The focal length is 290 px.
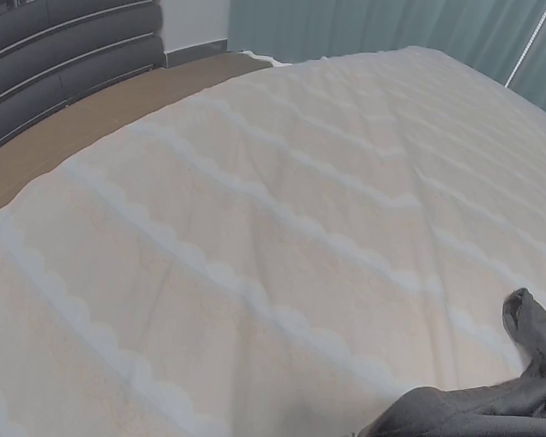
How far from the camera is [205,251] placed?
0.661ft

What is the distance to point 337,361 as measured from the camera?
0.146 m

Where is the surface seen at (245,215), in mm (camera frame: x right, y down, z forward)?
(-21, -2, 225)

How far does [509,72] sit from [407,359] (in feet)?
4.868

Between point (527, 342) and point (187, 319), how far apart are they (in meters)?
0.230

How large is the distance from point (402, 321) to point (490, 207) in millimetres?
201

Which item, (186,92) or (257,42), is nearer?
(186,92)

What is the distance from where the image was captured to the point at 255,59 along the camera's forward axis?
193.5 centimetres

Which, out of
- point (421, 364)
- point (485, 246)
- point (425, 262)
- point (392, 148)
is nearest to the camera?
point (421, 364)

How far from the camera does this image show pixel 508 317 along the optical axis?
0.525 ft

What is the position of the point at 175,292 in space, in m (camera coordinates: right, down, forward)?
(-0.061, 0.042, 0.177)

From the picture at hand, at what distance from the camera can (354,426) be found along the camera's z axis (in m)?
0.119

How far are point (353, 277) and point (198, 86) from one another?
1588 mm

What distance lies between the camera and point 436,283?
18.1 centimetres

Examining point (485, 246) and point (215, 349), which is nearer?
point (215, 349)

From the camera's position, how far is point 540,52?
0.868 m

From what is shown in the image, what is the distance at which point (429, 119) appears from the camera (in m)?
0.407

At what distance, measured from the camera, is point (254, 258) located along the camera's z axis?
0.197 m

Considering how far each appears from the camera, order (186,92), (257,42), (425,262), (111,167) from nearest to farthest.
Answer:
1. (425,262)
2. (111,167)
3. (186,92)
4. (257,42)

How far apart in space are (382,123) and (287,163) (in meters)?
0.166

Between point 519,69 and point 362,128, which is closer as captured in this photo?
point 362,128

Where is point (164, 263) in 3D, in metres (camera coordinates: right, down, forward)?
(-0.072, 0.027, 0.192)

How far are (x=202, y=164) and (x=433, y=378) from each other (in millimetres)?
244
